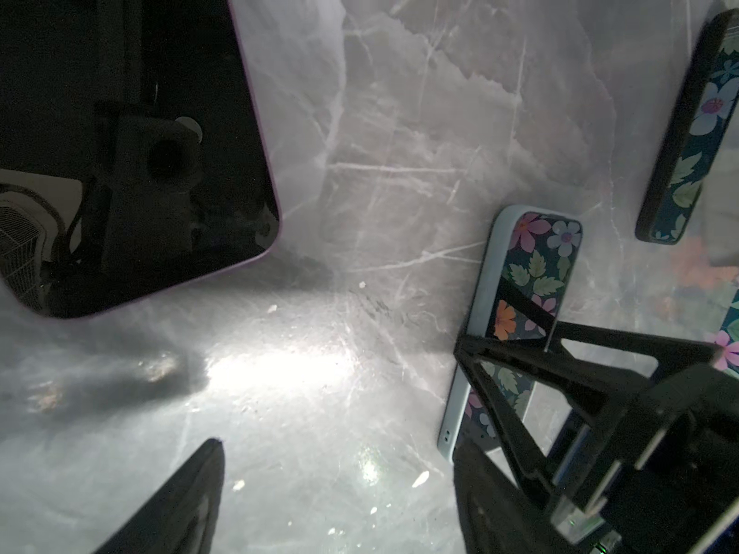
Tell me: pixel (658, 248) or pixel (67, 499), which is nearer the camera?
pixel (67, 499)
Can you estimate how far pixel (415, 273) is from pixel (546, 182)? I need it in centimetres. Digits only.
10.1
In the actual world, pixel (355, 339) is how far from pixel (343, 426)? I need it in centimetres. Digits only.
4.3
